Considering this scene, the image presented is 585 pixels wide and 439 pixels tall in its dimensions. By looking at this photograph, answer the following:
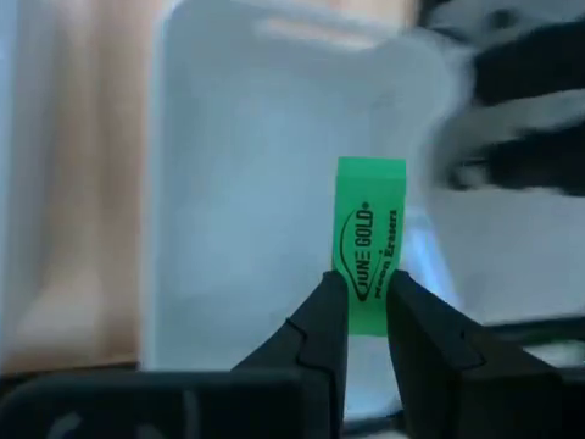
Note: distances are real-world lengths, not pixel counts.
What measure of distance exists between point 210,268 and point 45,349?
104mm

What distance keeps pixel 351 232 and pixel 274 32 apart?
7.19 inches

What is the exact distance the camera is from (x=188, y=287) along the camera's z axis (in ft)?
0.851

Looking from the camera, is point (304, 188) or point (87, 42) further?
point (304, 188)

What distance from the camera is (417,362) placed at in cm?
7.5

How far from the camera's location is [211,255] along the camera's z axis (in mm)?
258

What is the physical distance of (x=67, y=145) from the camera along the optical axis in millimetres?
225

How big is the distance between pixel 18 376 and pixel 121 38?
196mm

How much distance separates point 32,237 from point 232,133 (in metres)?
0.123

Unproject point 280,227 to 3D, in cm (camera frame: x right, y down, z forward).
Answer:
(-0.7, 0.5, 26.4)

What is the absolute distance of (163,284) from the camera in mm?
252

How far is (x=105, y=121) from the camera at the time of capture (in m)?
0.227

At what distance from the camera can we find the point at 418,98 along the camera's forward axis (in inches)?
10.78

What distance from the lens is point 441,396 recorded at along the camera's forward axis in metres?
0.064

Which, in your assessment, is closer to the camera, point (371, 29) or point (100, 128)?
point (100, 128)

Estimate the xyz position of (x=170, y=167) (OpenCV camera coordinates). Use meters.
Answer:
(-0.071, -0.031, 0.241)

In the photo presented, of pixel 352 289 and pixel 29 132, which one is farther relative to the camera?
pixel 29 132

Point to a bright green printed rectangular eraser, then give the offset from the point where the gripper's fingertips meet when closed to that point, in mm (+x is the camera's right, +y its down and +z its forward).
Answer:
(372, 261), offset (0, -9, -8)
